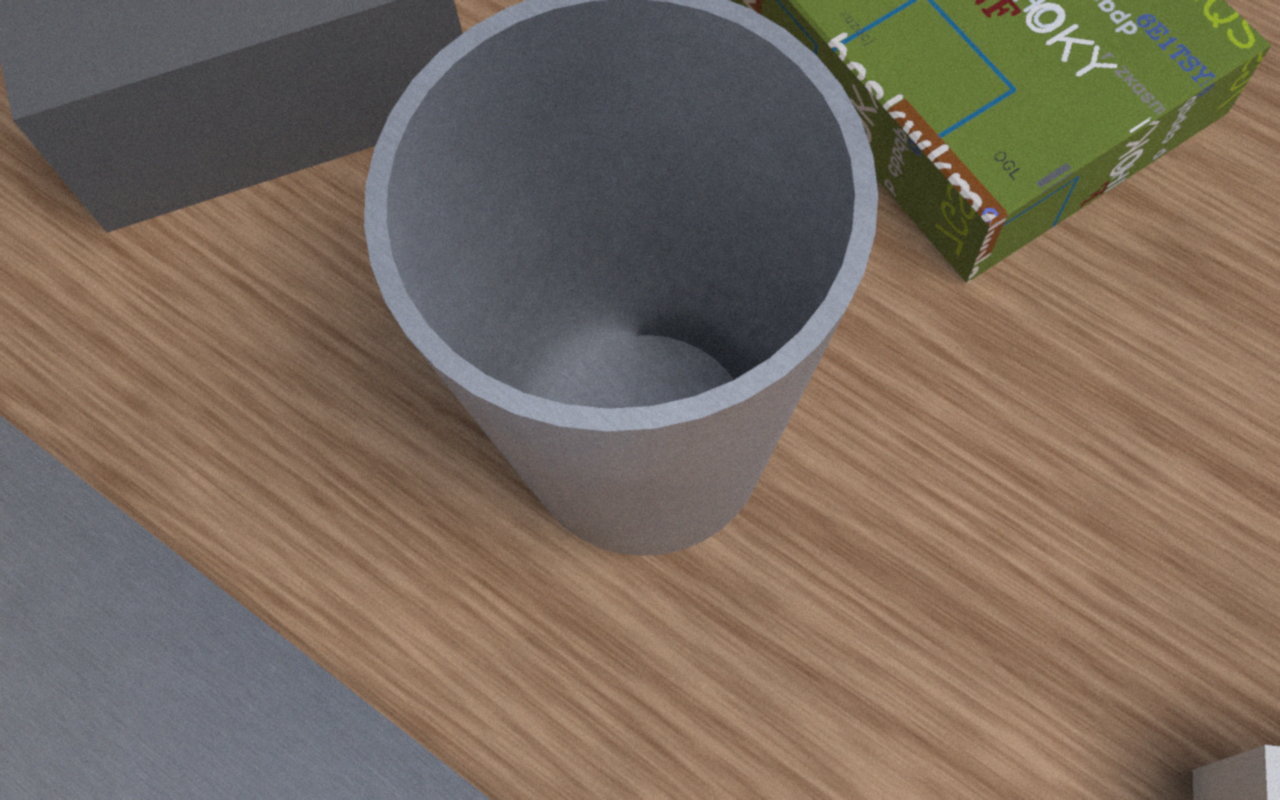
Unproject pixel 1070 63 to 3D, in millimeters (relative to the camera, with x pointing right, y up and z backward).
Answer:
(85, 67, -267)

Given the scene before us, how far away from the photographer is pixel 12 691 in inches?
40.71

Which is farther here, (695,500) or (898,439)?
(898,439)

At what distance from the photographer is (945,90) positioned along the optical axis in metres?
0.266

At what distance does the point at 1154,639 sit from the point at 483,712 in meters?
0.125

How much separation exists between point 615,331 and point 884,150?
6.7cm

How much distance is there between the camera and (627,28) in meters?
0.196

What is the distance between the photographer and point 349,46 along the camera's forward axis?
10.42 inches

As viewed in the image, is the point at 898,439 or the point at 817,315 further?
the point at 898,439

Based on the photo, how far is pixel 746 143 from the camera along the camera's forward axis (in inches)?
8.21

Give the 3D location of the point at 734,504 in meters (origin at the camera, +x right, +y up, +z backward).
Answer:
(0.017, -0.019, -0.243)

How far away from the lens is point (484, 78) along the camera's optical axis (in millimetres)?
195

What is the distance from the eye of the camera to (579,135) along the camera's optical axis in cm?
21.6

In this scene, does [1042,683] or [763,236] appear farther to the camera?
[1042,683]

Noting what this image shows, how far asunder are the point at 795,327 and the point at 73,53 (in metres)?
0.148

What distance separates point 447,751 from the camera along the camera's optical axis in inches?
9.74

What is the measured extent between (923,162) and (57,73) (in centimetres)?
16.6
